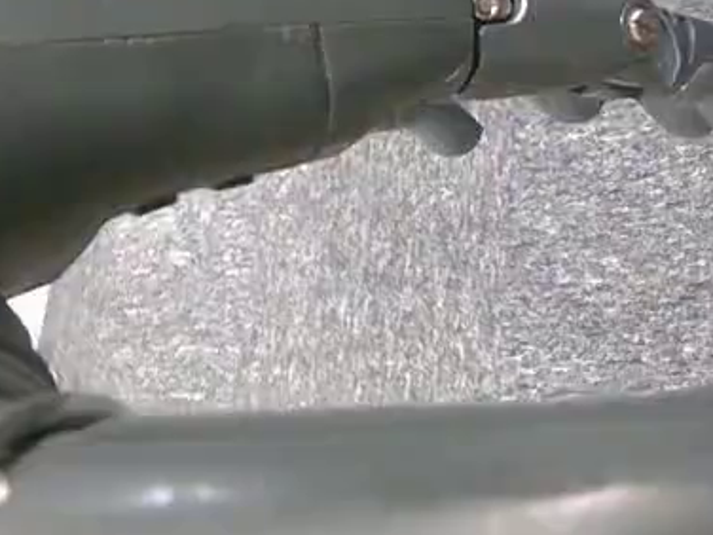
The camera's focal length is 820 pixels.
Along the camera's viewing axis, point [173, 325] is 67.5cm out.
In this image, the depth of point [366, 177] is roughly 57.1cm.
The camera is separated from point [406, 169] by 54.9cm.
The image puts point [279, 365] at a depth of 59.4cm.
Point [651, 166] is at a depth of 43.3cm.
Comparing point [105, 313] with point [399, 296], the nearer to the camera is point [399, 296].
